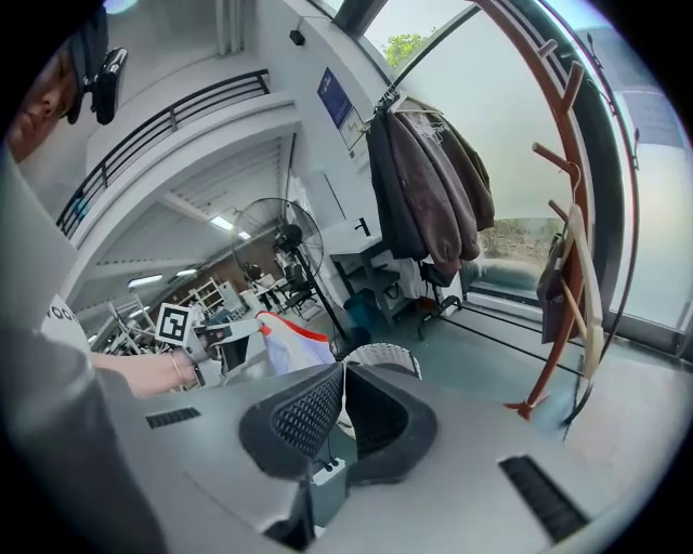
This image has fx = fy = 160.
point (264, 170) depth from viewpoint	2582 mm
the basket at (387, 356) camera distance	745 mm
depth to point (409, 236)	618 mm
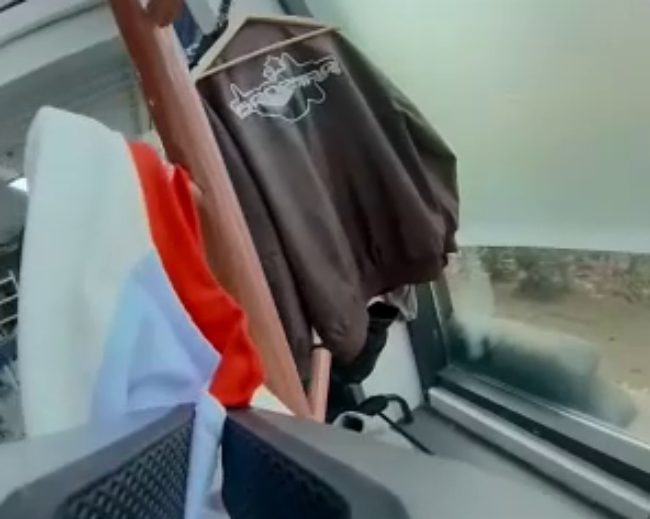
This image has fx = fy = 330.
point (218, 214) depth from viewpoint	160 mm
point (126, 20) camera distance	147 mm
depth to point (189, 9)	991 mm
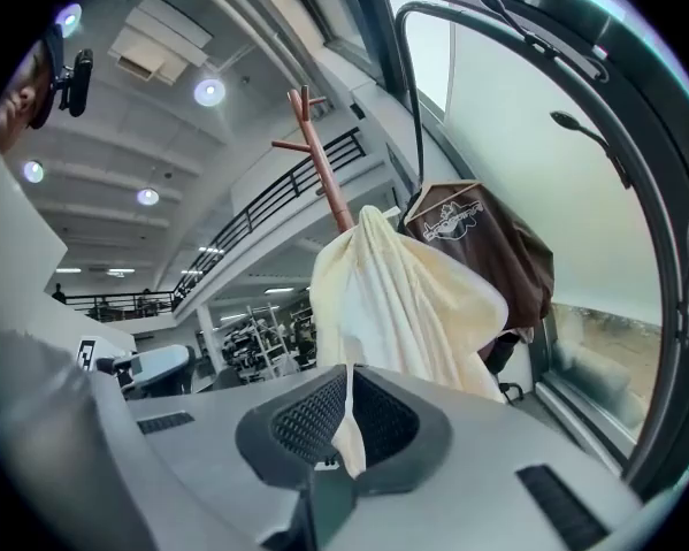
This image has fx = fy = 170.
point (297, 127) depth from viewpoint	3030 mm
point (393, 197) camera distance	2735 mm
depth to point (359, 142)	2478 mm
